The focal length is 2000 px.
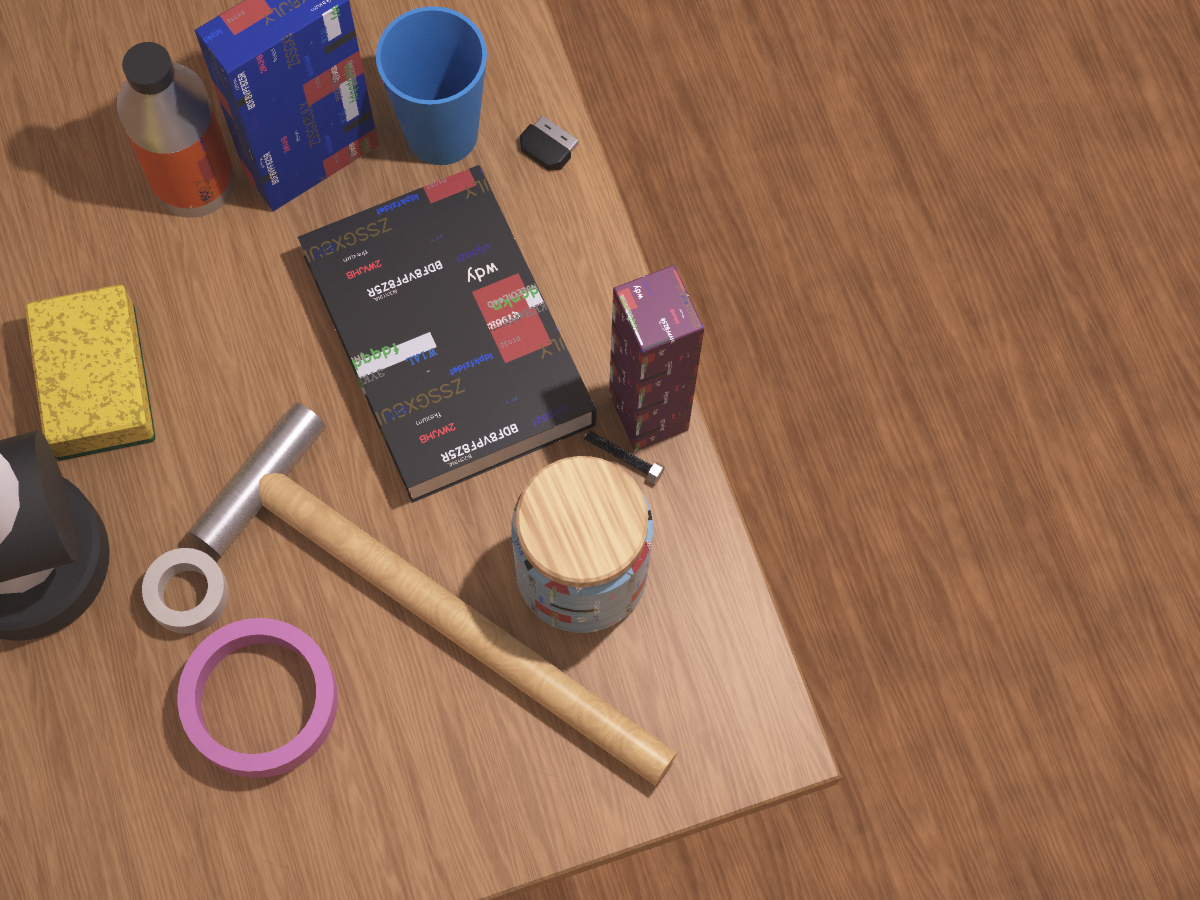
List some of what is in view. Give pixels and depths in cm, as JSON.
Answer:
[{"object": "box", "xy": [654, 356], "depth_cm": 117.4}]

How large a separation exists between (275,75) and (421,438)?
0.248 m

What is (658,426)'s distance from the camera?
51.17 inches

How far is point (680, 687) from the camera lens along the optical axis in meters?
1.278

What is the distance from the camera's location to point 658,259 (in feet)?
7.684

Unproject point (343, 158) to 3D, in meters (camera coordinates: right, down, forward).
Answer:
(-0.178, -0.202, 1.383)

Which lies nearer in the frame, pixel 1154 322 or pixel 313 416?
pixel 313 416

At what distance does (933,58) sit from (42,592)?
4.948 feet

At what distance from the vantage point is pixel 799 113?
2406 millimetres

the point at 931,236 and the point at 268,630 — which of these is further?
the point at 931,236

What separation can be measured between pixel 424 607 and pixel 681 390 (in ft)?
0.701

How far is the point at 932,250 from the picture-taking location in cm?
234.9

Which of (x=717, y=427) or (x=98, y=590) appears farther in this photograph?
(x=717, y=427)

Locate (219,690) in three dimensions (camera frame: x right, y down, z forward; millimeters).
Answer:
(-243, 154, 1275)

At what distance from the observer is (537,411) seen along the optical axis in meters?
1.303

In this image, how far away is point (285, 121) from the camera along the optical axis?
4.238 ft

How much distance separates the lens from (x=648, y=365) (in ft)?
3.884

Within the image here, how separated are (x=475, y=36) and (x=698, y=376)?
101.9 cm
